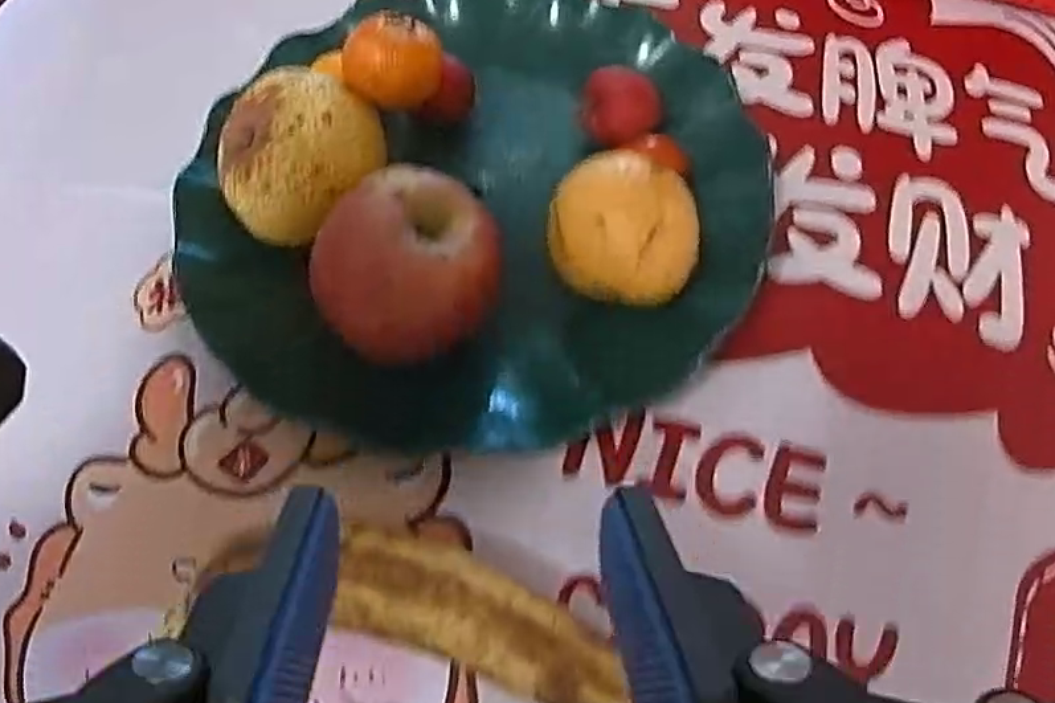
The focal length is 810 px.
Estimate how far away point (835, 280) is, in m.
0.302
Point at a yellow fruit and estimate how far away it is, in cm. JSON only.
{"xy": [625, 228], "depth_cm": 26.2}
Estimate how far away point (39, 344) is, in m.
0.324
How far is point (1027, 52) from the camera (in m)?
0.363
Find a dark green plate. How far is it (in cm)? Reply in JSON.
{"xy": [546, 393], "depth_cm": 27.2}
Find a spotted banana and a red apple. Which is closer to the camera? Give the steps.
Spotted banana: pixel (466, 618), depth ≈ 21.9 cm
Red apple: pixel (407, 261), depth ≈ 25.5 cm
Comparison: 21.9 < 25.5
Closer to the camera: spotted banana
